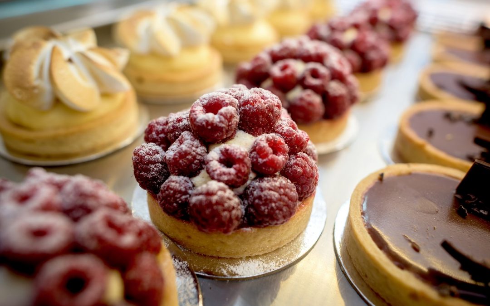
**Question:** How long is the golden tart crust @ <236, 238>, as best you can tell? Tell me briefly.
**Answer:** 69mm or so.

**Question:** How far back from the lens is the meringue swirl @ <62, 69>? Tell me briefly.
**Answer:** About 306mm from the camera.

**Question:** Along the viewing direction, how far away is the golden tart crust @ <236, 238>? Tell me briefly.
**Answer:** 243mm or so.

**Question:** Planning a pinch grasp on the raspberry tart @ <228, 174>: how wide is it? Tell me briefly.
**Answer:** Somewhere near 82mm.

**Question:** Planning a pinch grasp: is the lemon meringue tart @ <170, 51> narrower than the 130mm finger gap?
**Answer:** Yes.

